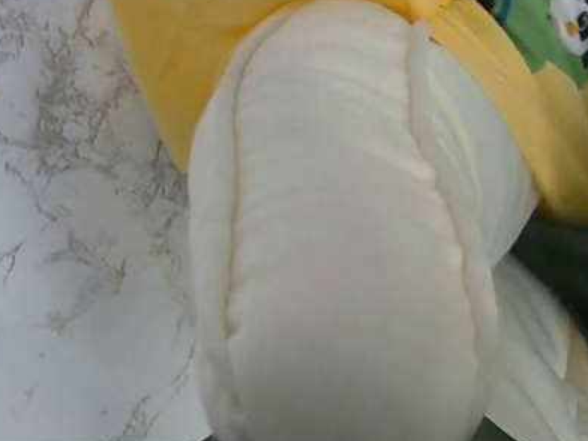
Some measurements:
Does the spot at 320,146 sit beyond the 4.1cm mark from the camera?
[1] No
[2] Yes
2
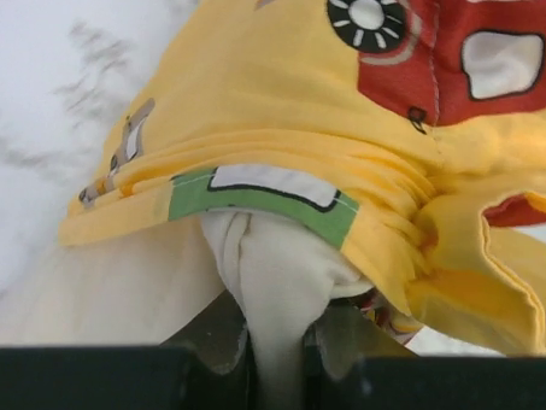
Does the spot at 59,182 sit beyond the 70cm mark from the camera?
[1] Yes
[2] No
2
